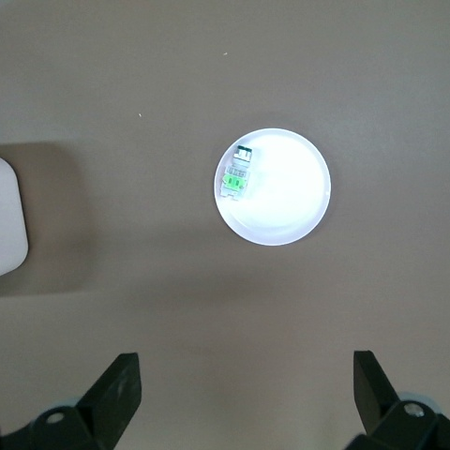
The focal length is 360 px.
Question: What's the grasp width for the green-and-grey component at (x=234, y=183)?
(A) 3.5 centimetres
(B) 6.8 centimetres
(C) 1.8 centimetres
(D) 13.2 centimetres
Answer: A

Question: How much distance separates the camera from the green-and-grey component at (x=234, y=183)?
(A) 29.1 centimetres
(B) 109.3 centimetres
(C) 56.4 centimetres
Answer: C

